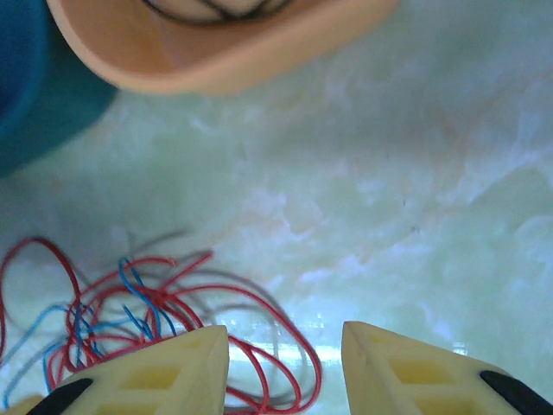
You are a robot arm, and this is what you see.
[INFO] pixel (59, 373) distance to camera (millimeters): 231
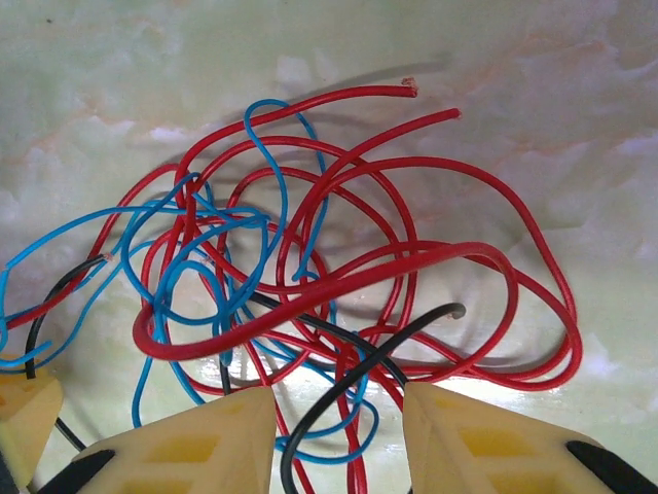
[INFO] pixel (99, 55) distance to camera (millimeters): 167
